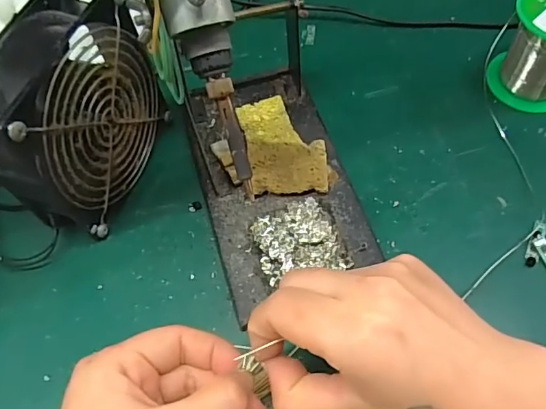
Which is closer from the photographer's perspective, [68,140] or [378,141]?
[68,140]

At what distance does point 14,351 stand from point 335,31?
34.4 centimetres

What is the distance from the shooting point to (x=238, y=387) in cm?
19.5

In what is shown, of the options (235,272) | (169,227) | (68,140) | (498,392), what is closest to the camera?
(498,392)

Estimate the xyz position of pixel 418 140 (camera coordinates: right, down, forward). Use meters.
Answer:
(0.112, -0.048, 0.351)

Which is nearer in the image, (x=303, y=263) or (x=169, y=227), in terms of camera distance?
(x=303, y=263)

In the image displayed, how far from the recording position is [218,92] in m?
0.226

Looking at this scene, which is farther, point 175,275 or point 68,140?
point 175,275

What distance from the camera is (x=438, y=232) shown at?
12.26 inches

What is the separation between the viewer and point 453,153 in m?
0.343

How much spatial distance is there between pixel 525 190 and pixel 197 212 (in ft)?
0.768

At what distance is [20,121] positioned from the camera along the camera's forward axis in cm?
23.2

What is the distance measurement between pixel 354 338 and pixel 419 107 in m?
0.247

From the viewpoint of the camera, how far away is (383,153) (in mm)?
349

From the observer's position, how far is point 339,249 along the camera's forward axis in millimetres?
303

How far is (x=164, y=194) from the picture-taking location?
1.127 feet

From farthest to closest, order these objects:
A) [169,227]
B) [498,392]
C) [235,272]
[169,227] → [235,272] → [498,392]

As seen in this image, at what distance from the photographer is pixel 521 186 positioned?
0.324m

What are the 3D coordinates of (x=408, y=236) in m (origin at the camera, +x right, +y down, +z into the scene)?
(0.093, 0.022, 0.312)

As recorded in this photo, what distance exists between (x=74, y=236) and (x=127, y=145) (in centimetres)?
7.2

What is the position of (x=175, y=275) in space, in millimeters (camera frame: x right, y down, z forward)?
(-64, 47, 312)

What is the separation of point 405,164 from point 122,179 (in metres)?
0.203

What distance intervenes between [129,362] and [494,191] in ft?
0.867
